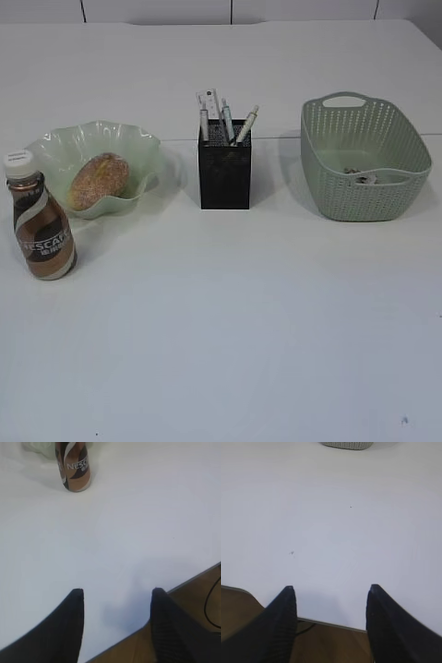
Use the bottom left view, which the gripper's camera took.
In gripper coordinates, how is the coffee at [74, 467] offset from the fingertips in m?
Left by 0.074m, up by 0.056m, forward by 0.328m
